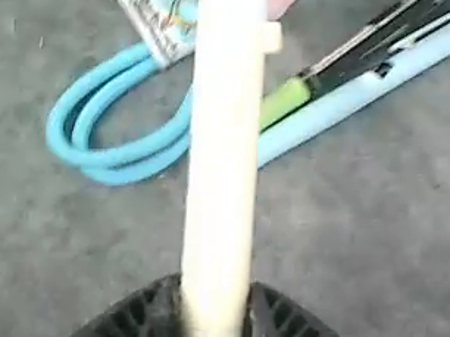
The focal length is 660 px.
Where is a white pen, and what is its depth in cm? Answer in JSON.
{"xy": [231, 64], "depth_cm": 11.6}
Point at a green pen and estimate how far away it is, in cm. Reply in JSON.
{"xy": [393, 19], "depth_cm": 24.7}
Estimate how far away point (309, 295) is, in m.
0.251
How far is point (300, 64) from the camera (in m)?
0.248
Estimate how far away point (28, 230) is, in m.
0.227
